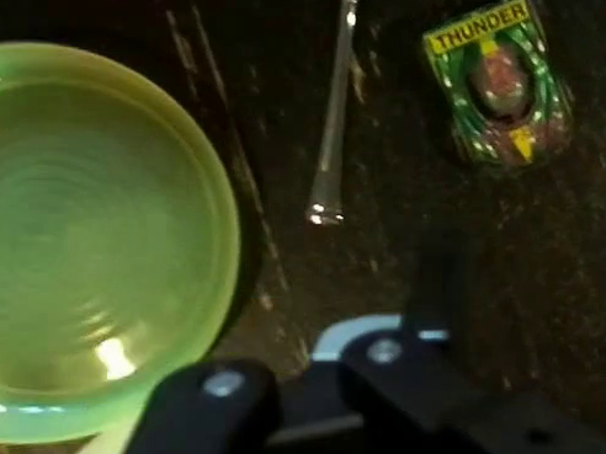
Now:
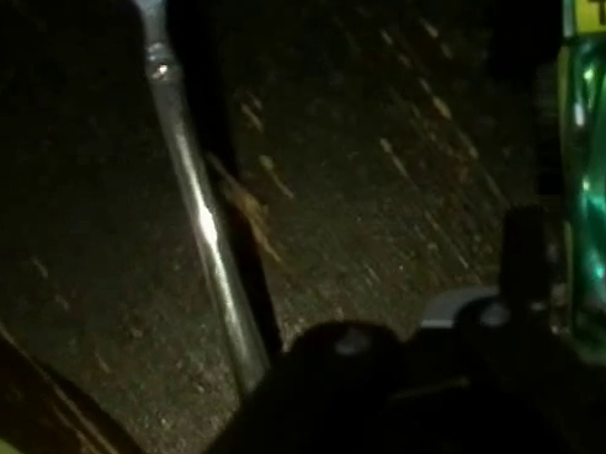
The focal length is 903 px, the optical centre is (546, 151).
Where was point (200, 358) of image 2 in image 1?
[308, 137]
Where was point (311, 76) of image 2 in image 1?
[406, 23]
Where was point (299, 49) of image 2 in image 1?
[405, 10]
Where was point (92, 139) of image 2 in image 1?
[301, 21]
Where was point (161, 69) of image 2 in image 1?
out of view
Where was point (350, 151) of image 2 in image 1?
[411, 61]
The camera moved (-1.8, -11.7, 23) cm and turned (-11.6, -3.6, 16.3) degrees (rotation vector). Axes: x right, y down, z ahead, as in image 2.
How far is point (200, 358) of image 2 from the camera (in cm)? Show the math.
In image 1: (308, 137)
Lens distortion: small
Corrected for the turn = (308, 137) rotated by (11.6, 3.6, -16.3) degrees = (344, 15)
Shift in y = 15 - 358 = -343 px
Pixels from centre = 15 - 151 = -136 px
Depth = (focal length · move down - pixels from centre · move ahead) / shift = (903 · (-11.7) - (-136) · 23) / (-343) = (-10565.1 - (-3128)) / (-343) = -7437.1 / (-343) = 21.7 cm
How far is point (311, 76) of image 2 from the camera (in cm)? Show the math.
In image 1: (406, 23)
Lens distortion: small
Corrected for the turn = (406, 23) rotated by (11.6, 3.6, -16.3) degrees = (400, -128)
Shift in y = -128 - 76 = -204 px
Pixels from centre = -128 - 151 = -279 px
Depth = (focal length · move down - pixels from centre · move ahead) / shift = (903 · (-11.7) - (-279) · 23) / (-204) = (-10565.1 - (-6417)) / (-204) = -4148.1 / (-204) = 20.3 cm
